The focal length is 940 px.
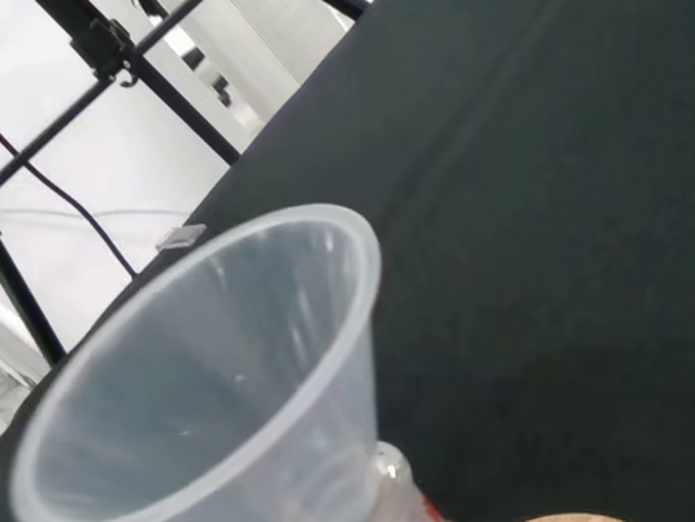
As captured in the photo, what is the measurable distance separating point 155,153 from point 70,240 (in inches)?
13.98

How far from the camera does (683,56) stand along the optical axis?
39.2 centimetres

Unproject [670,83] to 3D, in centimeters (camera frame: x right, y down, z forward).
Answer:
(13.2, -7.3, 38.3)

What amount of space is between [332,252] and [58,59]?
2543mm

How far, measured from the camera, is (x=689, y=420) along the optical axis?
251 mm

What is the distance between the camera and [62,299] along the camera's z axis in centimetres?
268.1

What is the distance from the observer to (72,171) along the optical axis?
8.714 ft

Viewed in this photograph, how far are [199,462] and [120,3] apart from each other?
9.317ft

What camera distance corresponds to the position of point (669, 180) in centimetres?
33.5

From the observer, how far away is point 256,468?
12.5cm

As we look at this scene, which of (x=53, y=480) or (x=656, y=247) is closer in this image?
(x=53, y=480)

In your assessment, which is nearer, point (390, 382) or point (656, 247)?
point (656, 247)

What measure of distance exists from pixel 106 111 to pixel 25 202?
1.117 ft

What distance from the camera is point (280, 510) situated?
0.138 m

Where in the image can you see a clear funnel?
(202, 392)

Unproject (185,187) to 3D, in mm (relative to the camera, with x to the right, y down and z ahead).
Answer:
(-482, -220, 2858)

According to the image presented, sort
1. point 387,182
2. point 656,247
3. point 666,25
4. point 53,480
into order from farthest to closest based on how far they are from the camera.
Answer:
point 387,182 → point 666,25 → point 656,247 → point 53,480

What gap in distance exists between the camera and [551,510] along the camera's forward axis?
0.853 ft
